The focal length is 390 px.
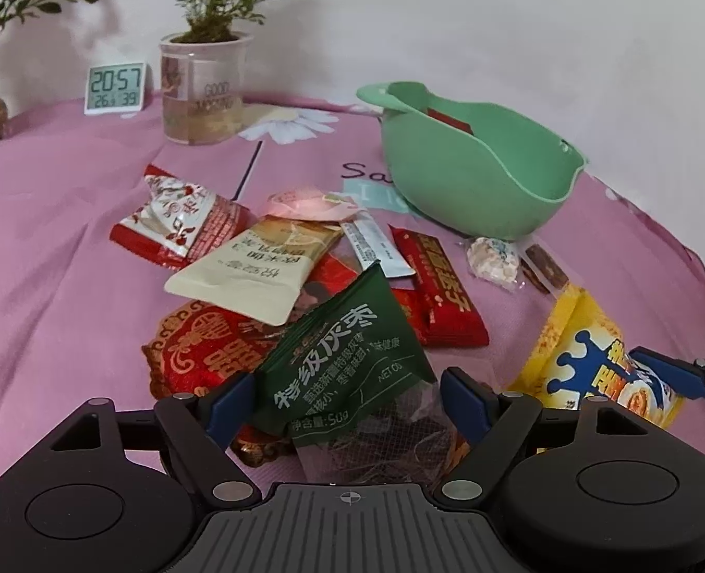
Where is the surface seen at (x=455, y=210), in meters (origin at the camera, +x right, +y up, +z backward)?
(0.080, 0.058, -0.291)

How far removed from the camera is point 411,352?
132 millimetres

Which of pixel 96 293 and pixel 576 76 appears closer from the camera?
pixel 96 293

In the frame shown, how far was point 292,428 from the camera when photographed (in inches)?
5.18

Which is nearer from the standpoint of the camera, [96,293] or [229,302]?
[229,302]

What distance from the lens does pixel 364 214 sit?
0.322 metres

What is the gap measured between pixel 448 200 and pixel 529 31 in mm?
437

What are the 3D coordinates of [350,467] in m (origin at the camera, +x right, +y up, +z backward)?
(0.000, -0.064, -0.128)

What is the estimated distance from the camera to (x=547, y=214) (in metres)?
0.252

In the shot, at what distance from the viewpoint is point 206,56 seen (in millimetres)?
315

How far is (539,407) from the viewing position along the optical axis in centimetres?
9.1

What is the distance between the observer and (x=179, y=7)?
37.9cm

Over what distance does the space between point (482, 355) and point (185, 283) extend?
17.9 cm

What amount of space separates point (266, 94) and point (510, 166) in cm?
34.6

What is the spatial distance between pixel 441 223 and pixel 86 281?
0.912ft

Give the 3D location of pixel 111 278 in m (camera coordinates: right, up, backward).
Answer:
(-0.156, 0.005, -0.218)

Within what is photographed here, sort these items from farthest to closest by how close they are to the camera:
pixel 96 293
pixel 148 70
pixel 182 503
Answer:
pixel 148 70 > pixel 96 293 > pixel 182 503

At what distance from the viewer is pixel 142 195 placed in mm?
278

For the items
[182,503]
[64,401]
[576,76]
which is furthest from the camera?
[576,76]

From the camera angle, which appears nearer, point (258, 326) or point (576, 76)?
point (258, 326)

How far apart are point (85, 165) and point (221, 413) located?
1.121 feet

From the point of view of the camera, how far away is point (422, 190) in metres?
0.303
